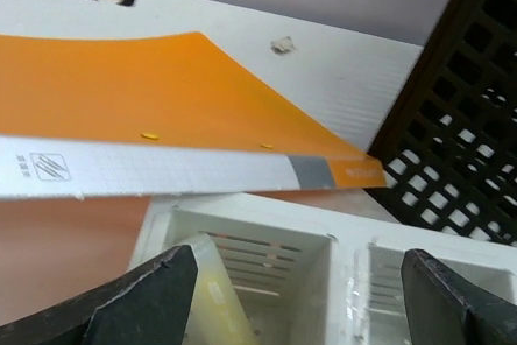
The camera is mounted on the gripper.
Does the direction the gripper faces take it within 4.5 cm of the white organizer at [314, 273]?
no

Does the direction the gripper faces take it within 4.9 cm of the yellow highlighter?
no

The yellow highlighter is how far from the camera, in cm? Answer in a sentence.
The distance between the lens and the yellow highlighter is 20.5 cm.

